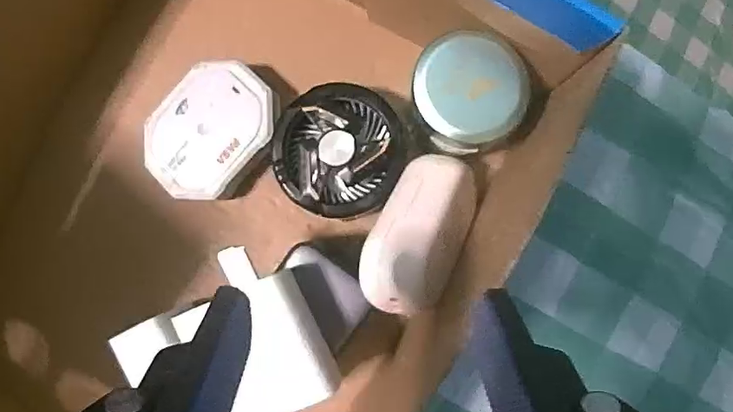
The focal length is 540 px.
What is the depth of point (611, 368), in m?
0.236
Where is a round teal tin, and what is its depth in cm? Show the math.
Pixel: (471, 87)
Endpoints: (411, 92), (535, 92)
Size in the image = 535 - 411 = 124 px
True size: about 4.6 cm
Depth = focal length * true size / size in the image = 540 * 4.6 / 124 = 20.0 cm
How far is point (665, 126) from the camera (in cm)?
24.3
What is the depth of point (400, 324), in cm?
24.4
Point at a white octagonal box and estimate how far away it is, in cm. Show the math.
Pixel: (206, 130)
Endpoints: (161, 187), (260, 74)
Size in the image = sqrt((260 - 161)^2 + (187 - 74)^2) = 150 px
True size: about 7.0 cm
Depth = focal length * true size / size in the image = 540 * 7.0 / 150 = 25.2 cm
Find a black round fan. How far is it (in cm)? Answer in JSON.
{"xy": [334, 150], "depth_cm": 22.5}
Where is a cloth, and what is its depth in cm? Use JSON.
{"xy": [712, 267], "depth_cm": 23.6}
